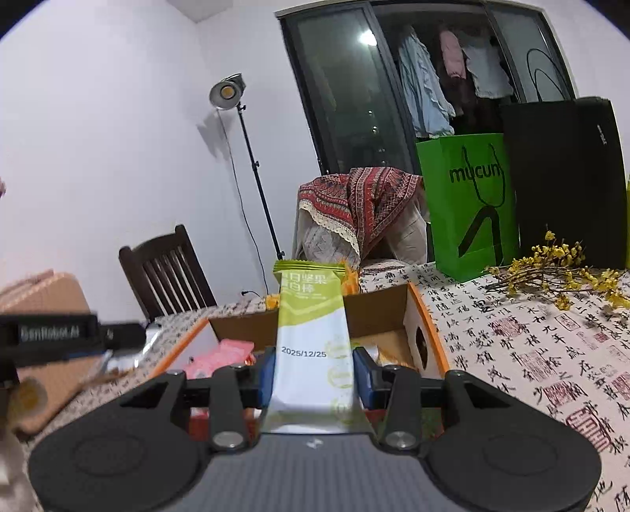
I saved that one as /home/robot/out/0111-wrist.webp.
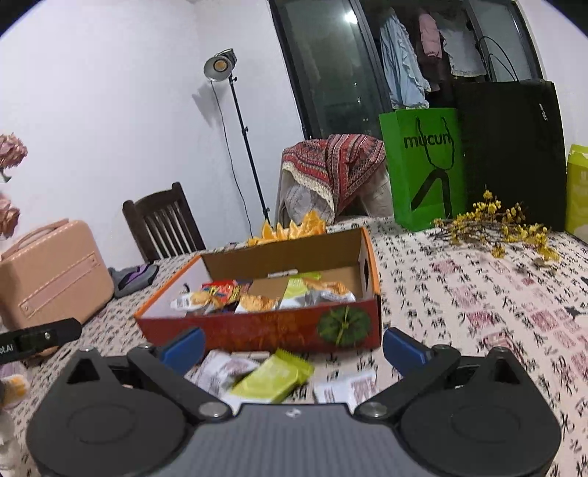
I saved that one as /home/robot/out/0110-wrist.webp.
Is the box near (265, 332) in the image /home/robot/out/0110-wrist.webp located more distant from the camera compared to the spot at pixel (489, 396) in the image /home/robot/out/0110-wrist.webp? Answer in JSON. {"value": true}
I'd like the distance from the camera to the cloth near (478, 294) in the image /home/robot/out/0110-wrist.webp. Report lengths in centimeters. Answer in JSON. {"value_cm": 31.6}
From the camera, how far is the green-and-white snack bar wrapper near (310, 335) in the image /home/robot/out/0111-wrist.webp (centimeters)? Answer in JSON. {"value_cm": 14.5}
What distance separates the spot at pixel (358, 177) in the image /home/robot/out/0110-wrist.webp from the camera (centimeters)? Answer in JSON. {"value_cm": 111.8}
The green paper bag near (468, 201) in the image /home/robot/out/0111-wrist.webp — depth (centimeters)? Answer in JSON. {"value_cm": 46.0}
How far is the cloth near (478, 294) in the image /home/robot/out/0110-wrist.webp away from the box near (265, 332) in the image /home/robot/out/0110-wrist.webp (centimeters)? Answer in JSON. {"value_cm": 29.0}
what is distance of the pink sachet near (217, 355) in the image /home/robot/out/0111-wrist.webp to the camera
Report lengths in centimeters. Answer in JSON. {"value_cm": 34.0}
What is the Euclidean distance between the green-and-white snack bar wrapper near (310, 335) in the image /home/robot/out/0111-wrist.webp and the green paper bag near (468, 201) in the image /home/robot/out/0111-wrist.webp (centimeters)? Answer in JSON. {"value_cm": 45.4}
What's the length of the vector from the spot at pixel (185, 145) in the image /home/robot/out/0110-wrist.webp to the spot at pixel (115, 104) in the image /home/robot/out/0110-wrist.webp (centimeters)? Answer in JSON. {"value_cm": 56.8}
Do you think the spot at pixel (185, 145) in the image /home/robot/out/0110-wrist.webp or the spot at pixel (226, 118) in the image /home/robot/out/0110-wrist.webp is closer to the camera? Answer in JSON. {"value": "spot at pixel (185, 145) in the image /home/robot/out/0110-wrist.webp"}
